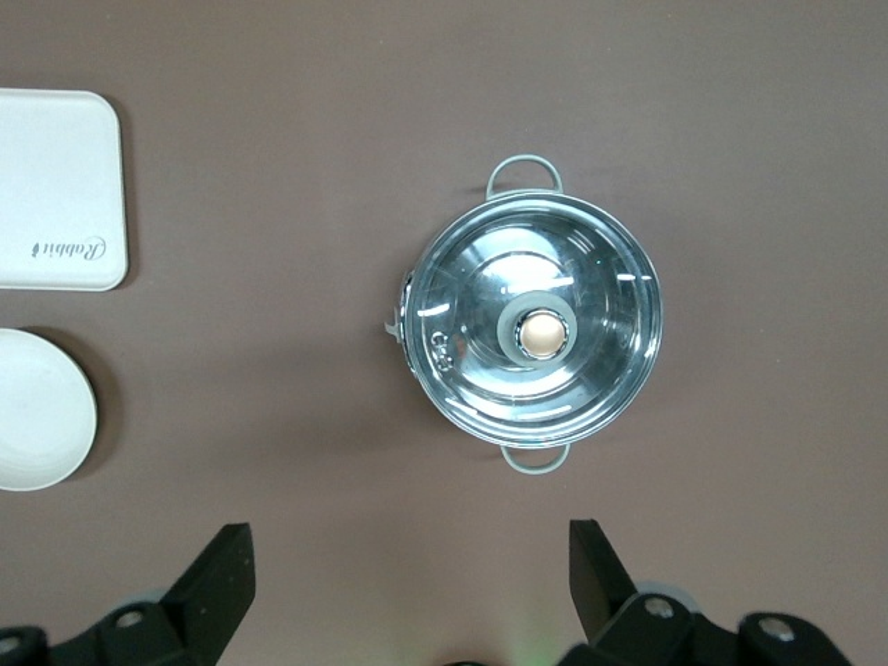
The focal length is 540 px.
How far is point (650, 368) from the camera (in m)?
0.494
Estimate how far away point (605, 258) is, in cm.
52.3
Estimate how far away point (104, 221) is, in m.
0.614
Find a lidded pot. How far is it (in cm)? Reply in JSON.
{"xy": [530, 335], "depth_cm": 45.2}
